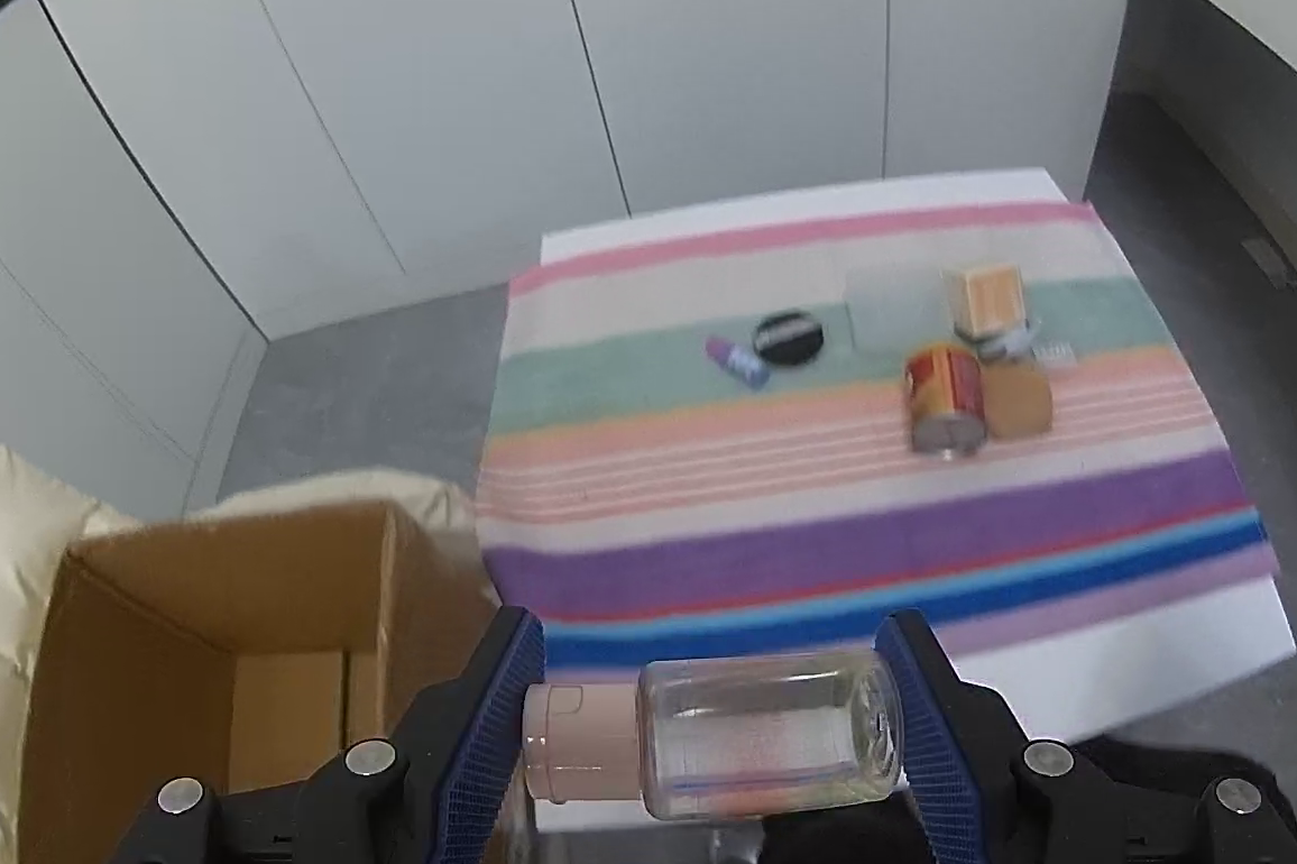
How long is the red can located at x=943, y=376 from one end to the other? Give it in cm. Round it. around 8 cm
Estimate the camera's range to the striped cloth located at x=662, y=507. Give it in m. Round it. Roughly 0.49 m from the viewpoint.
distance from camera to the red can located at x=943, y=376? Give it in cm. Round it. 45 cm from the camera.
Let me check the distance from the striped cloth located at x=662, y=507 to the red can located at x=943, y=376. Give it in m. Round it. Just about 0.22 m.
